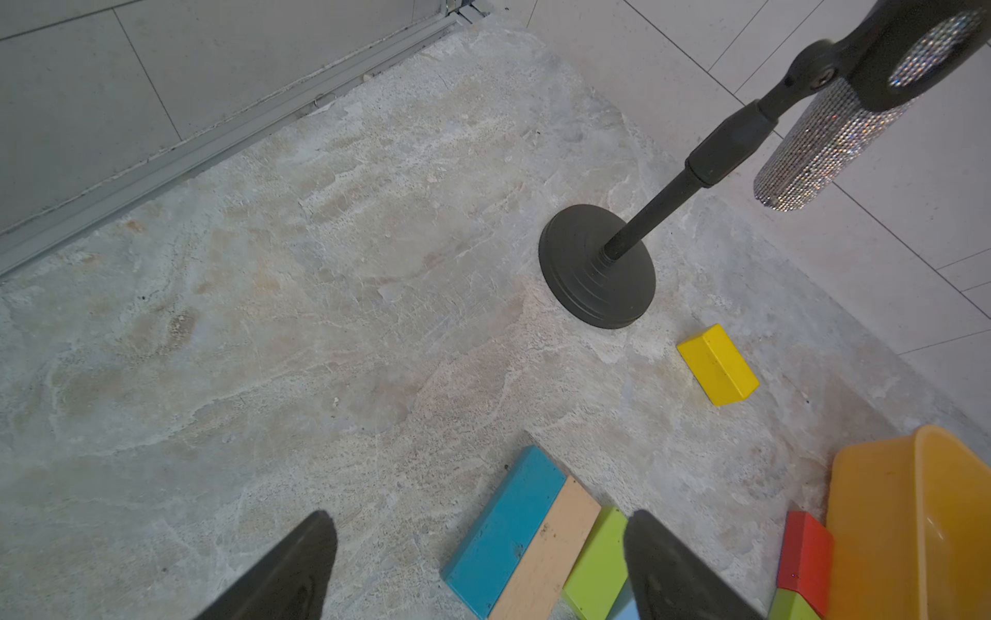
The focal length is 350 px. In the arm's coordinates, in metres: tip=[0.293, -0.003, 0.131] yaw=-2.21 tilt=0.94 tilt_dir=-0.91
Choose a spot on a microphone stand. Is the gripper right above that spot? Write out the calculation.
Microphone stand: at (597, 269)
Spot straight below the gripper: (411, 506)
Gap right in the picture ≈ 0.136 m
Gap up in the picture ≈ 0.161 m
Picture right, in the arm's axes = (cos(yaw), sin(yaw)) = (cos(-2.21), sin(-2.21)) = (-0.597, -0.803)
Picture up, in the arm's axes = (-sin(yaw), cos(yaw)) = (0.803, -0.597)
Move = gap right × picture right + gap up × picture up = 0.136 × (-0.597, -0.803) + 0.161 × (0.803, -0.597) = (0.048, -0.205) m
Goal = tip + move = (0.293, -0.003) + (0.048, -0.205) = (0.341, -0.208) m
Distance to move = √(0.048² + (-0.205)²) = 0.211 m
Lined up (within 0.02 m)? 0.211 ≥ 0.02, so no
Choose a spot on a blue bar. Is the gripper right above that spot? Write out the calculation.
Blue bar: at (508, 515)
Spot straight below the gripper: (411, 506)
Gap right in the picture ≈ 0.054 m
Gap up in the picture ≈ -0.005 m
Picture right, in the arm's axes = (cos(yaw), sin(yaw)) = (cos(-2.21), sin(-2.21)) = (-0.597, -0.803)
Picture up, in the arm's axes = (-sin(yaw), cos(yaw)) = (0.803, -0.597)
Move = gap right × picture right + gap up × picture up = 0.054 × (-0.597, -0.803) + (-0.005) × (0.803, -0.597) = (-0.036, -0.040) m
Goal = tip + move = (0.293, -0.003) + (-0.036, -0.040) = (0.257, -0.043) m
Distance to move = √((-0.036)² + (-0.040)²) = 0.054 m
Lined up (within 0.02 m)? 0.054 ≥ 0.02, so no
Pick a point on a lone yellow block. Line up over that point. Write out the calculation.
Lone yellow block: at (719, 364)
Spot straight below the gripper: (411, 506)
Gap right in the picture ≈ 0.234 m
Gap up in the picture ≈ 0.092 m
Picture right, in the arm's axes = (cos(yaw), sin(yaw)) = (cos(-2.21), sin(-2.21)) = (-0.597, -0.803)
Picture up, in the arm's axes = (-sin(yaw), cos(yaw)) = (0.803, -0.597)
Move = gap right × picture right + gap up × picture up = 0.234 × (-0.597, -0.803) + 0.092 × (0.803, -0.597) = (-0.066, -0.243) m
Goal = tip + move = (0.293, -0.003) + (-0.066, -0.243) = (0.227, -0.246) m
Distance to move = √((-0.066)² + (-0.243)²) = 0.252 m
Lined up before moving (within 0.02 m)? 0.252 ≥ 0.02, so no
